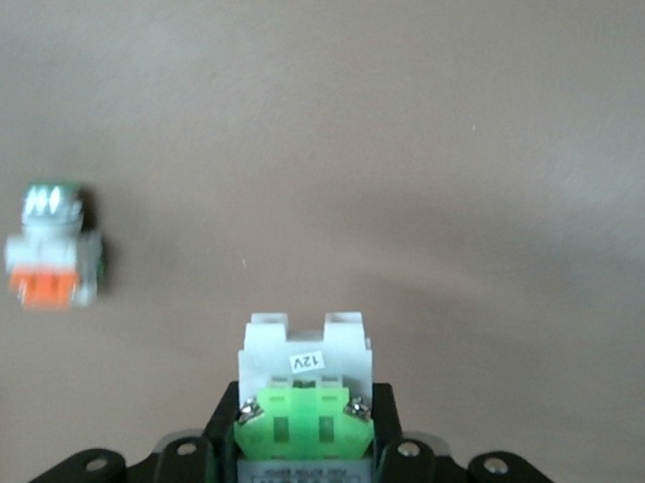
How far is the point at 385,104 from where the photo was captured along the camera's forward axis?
0.866 feet

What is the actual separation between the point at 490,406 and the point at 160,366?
204mm

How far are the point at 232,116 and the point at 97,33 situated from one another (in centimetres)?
8.2

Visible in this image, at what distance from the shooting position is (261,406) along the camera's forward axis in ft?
0.427

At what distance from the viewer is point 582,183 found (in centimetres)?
26.9

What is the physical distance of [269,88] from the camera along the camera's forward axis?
264 millimetres

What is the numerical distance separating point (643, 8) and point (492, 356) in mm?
208

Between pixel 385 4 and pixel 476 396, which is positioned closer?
pixel 385 4

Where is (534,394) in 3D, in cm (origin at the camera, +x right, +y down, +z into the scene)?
(13.1, 9.4, 29.6)

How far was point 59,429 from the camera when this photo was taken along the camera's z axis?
312mm

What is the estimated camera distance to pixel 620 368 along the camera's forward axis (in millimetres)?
291

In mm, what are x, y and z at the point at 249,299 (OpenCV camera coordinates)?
(-43, 34, 289)

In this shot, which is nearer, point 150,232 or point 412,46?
point 412,46

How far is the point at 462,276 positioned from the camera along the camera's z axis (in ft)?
0.927

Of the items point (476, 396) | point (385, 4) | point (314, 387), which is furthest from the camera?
point (476, 396)

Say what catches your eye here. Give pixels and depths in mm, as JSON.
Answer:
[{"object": "red button", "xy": [306, 420], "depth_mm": 130}]

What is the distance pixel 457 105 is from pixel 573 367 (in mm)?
174

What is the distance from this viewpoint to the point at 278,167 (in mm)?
273
